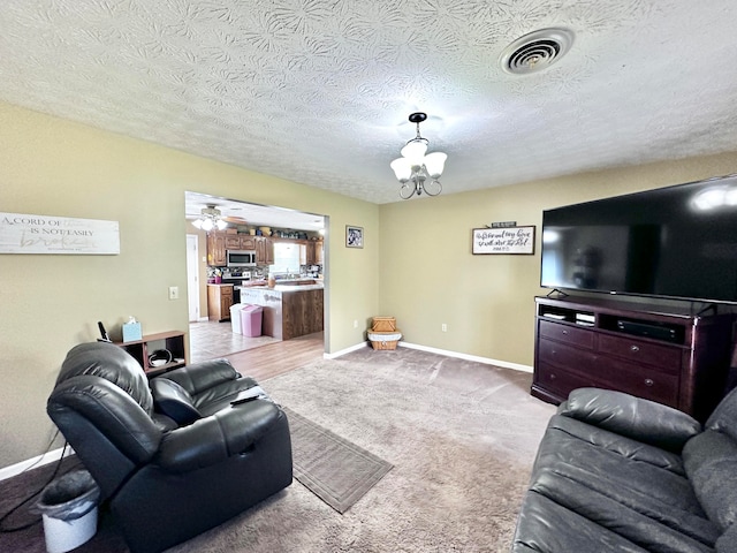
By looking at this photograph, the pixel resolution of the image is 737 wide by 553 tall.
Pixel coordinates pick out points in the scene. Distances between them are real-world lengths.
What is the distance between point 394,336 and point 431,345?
598 mm

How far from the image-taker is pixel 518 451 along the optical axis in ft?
7.16

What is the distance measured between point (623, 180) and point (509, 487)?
321 centimetres

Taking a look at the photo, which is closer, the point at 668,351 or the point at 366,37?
the point at 366,37

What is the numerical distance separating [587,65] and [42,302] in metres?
3.68

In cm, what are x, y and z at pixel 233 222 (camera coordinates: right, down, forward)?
(-354, -140, 752)

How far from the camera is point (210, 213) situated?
5305 mm

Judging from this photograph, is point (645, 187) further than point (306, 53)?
Yes

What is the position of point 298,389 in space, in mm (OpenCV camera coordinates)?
(-784, 1277, 3238)

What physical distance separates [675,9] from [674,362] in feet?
7.38

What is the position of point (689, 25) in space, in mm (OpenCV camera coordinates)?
(1332, -1040, 1194)

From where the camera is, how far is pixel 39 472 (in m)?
1.97

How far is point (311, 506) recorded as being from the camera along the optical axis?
1.69m

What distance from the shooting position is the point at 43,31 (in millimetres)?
1231

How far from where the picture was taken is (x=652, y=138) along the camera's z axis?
231 cm

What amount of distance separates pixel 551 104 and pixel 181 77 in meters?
2.18

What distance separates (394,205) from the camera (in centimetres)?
491

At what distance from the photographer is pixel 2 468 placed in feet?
6.26

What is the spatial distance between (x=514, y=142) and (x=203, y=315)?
7.44m

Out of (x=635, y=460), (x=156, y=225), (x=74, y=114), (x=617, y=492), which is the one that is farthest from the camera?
(x=156, y=225)

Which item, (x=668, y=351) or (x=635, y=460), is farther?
(x=668, y=351)

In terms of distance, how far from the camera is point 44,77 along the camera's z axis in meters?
1.57

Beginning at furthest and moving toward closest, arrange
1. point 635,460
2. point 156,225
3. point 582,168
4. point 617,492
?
point 582,168 > point 156,225 > point 635,460 > point 617,492
